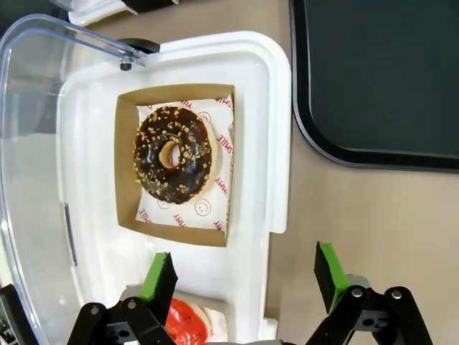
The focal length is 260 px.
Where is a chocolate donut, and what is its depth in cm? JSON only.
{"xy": [173, 126], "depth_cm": 22.8}
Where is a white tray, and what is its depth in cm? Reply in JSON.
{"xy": [115, 254], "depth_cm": 32.2}
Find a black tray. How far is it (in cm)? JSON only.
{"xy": [375, 62], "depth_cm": 19.9}
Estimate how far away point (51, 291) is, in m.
0.295
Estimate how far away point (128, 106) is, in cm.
26.1
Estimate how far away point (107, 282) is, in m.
0.337
